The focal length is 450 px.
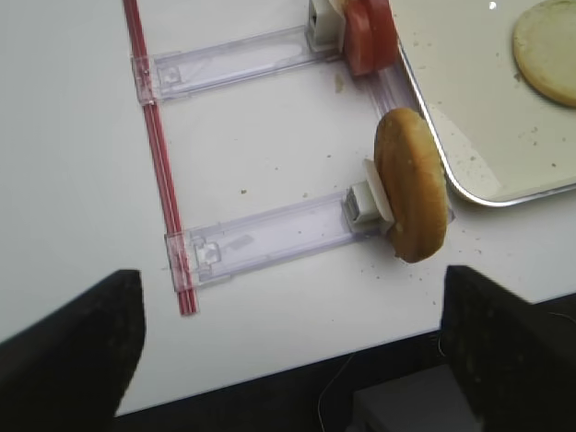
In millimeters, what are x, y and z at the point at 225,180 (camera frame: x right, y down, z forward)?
(-44, -25, 316)

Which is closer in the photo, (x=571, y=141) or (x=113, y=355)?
(x=113, y=355)

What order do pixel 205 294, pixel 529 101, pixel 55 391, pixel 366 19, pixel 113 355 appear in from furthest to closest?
pixel 529 101
pixel 205 294
pixel 366 19
pixel 113 355
pixel 55 391

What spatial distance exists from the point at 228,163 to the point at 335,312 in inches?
4.97

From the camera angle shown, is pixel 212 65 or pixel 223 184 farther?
pixel 212 65

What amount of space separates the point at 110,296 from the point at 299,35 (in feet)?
0.96

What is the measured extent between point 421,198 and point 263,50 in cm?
18.7

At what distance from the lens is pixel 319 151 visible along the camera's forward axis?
32.0 centimetres

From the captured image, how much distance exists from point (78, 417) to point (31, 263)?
0.829ft

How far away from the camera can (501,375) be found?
92mm

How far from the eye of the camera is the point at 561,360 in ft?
0.24

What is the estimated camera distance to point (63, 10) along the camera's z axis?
1.155ft

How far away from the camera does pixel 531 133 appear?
0.32 meters

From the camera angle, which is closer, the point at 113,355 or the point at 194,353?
the point at 113,355

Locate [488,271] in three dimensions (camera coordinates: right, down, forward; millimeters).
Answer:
(131, 36, 298)

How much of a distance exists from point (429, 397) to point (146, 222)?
554 mm

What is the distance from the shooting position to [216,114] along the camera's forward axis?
1.076 feet

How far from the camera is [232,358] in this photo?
0.947 feet

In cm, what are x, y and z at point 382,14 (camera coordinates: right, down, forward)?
(5.9, -12.4, 27.4)

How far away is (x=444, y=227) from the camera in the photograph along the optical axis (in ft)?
0.75

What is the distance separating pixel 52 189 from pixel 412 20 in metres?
0.29

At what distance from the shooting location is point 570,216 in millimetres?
305

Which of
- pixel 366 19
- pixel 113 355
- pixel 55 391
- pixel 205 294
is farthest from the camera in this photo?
pixel 205 294
